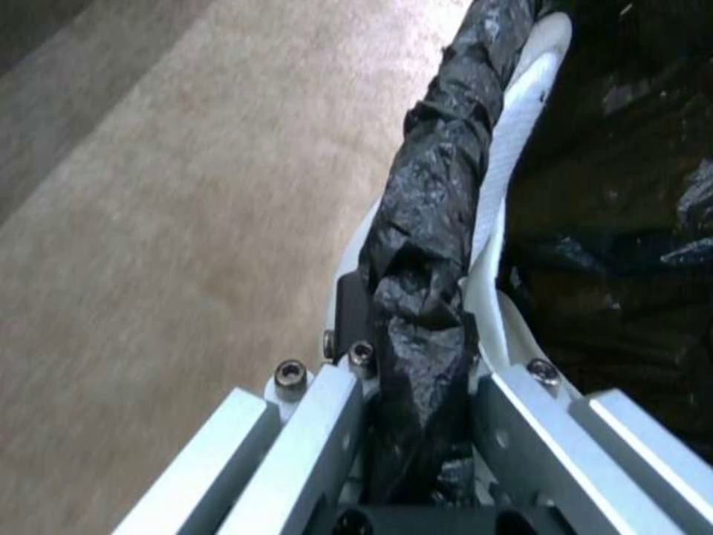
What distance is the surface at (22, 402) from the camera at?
About 361 mm.

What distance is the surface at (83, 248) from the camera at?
About 427 mm.

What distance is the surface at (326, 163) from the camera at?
About 566 mm.

